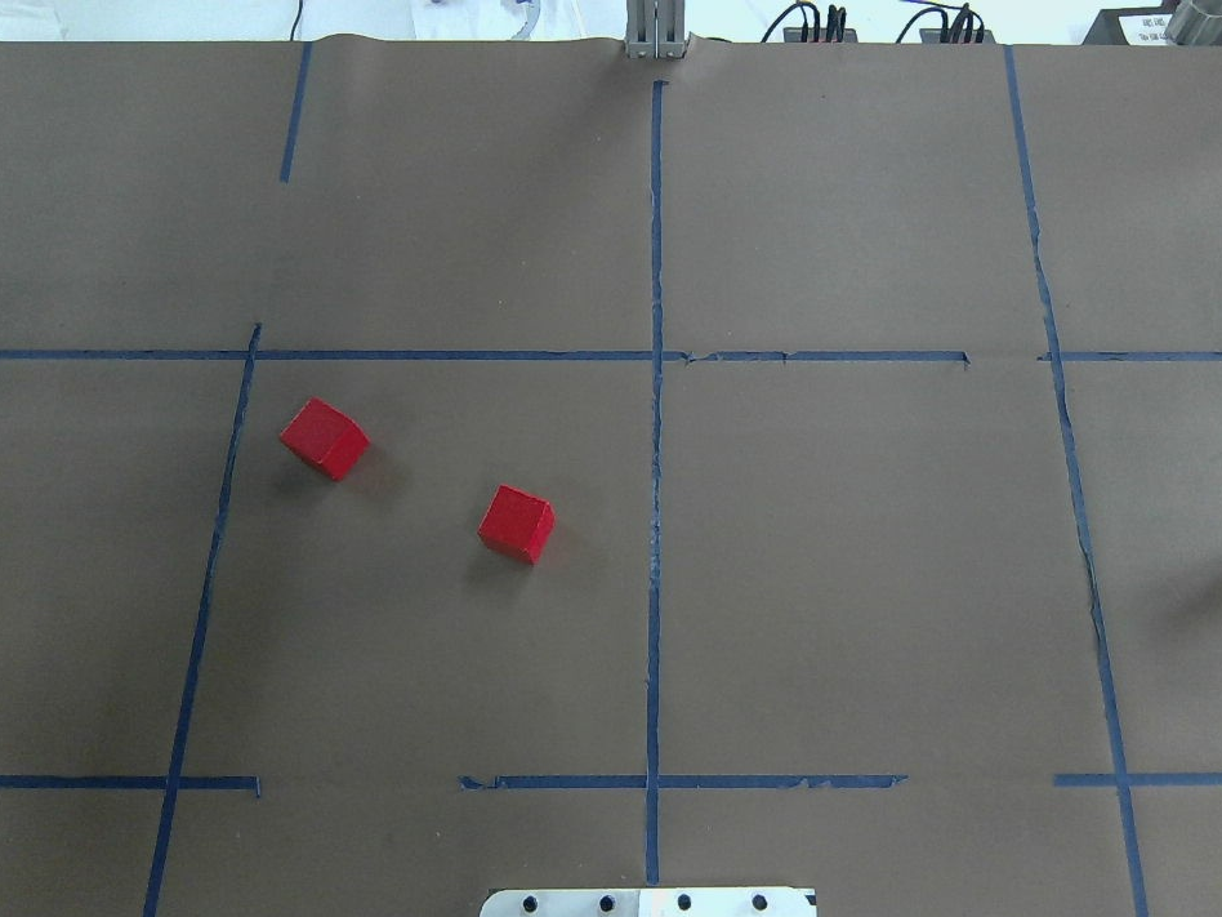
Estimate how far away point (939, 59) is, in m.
1.030
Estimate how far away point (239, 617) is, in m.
0.799
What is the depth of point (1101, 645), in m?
0.798
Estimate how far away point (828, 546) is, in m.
0.828
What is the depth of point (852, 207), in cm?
96.8
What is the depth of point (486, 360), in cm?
89.8
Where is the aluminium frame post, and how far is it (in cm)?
(655, 30), 99.4 cm
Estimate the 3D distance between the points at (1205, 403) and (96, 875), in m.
1.073
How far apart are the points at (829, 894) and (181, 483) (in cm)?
68.5
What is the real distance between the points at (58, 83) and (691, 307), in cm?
76.8
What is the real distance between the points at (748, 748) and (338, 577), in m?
0.397
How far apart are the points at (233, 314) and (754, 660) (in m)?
0.618
